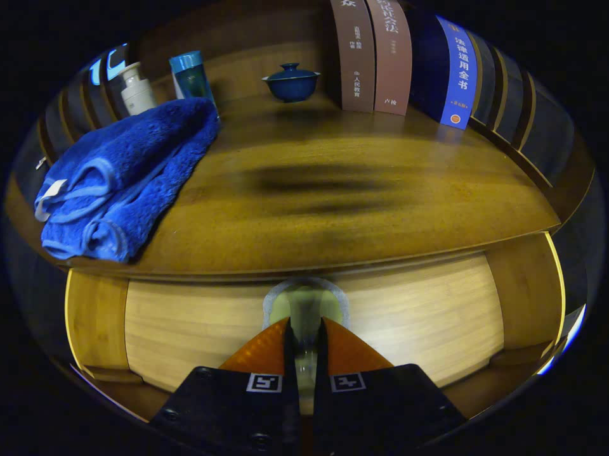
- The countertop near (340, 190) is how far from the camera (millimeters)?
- ~120 mm
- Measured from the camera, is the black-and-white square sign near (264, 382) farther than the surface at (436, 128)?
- no
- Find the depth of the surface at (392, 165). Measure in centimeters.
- ~13.2 cm
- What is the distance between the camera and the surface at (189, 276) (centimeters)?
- ~9.7 cm
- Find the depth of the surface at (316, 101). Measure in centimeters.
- ~22.1 cm
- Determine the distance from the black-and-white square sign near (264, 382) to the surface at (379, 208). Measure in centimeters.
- ~11.0 cm
